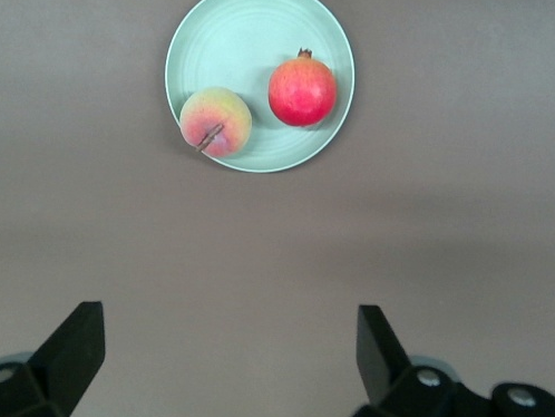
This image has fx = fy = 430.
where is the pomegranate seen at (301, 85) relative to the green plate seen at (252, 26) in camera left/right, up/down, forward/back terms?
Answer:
2.1 inches to the right, 3.3 inches down and 2.5 inches back.
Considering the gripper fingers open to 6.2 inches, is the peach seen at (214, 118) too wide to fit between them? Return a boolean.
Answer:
False
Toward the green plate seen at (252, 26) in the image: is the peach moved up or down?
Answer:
Up.
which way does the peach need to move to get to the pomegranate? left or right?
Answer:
Right.
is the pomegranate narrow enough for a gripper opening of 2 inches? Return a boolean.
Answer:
False
